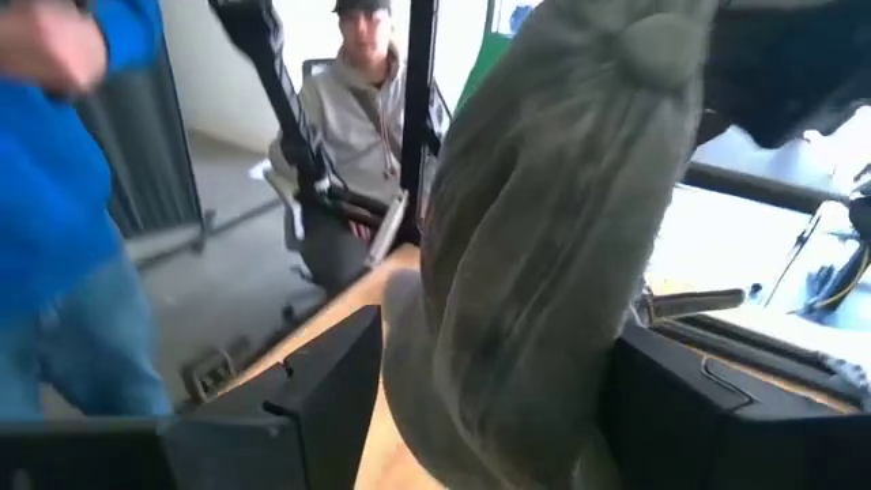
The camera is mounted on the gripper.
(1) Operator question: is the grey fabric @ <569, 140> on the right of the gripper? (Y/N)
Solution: Y
